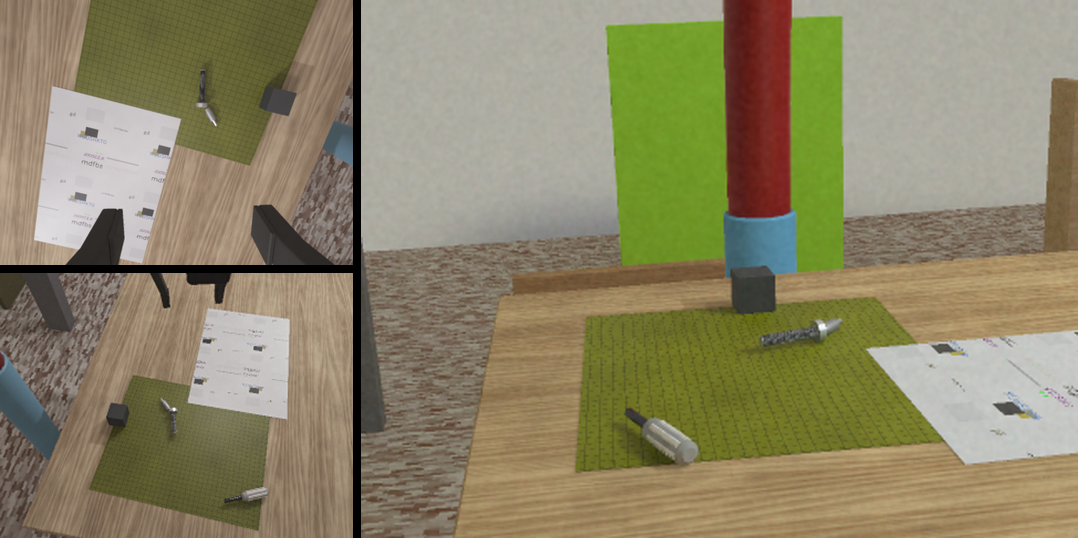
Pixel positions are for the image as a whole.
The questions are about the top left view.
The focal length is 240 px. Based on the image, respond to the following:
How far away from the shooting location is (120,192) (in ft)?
1.40

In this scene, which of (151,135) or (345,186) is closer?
(151,135)

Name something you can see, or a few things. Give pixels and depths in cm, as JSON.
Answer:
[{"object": "block", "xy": [277, 100], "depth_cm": 34.6}, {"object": "bolt", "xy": [201, 90], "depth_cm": 36.4}, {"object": "plug", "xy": [210, 115], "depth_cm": 37.7}]

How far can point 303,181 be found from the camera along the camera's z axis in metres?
0.42

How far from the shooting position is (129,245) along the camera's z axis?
1.496 feet

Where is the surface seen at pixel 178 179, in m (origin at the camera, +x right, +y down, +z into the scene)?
(0.004, 0.082, 0.419)

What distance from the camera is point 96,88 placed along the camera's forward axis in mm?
378

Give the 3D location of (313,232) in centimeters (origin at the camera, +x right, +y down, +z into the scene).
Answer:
(87.0, 63.2, 152.0)

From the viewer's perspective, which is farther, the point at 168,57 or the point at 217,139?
the point at 217,139

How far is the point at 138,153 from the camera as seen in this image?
40.6 cm

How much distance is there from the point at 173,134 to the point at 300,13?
26.0 centimetres

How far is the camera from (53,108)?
0.39 metres

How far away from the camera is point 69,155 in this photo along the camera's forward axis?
1.340 ft

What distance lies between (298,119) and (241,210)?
0.612 feet

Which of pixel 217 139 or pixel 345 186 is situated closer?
pixel 217 139

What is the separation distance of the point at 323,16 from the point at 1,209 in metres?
0.62

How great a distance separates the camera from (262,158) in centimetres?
40.8

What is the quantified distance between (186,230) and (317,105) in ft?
1.02
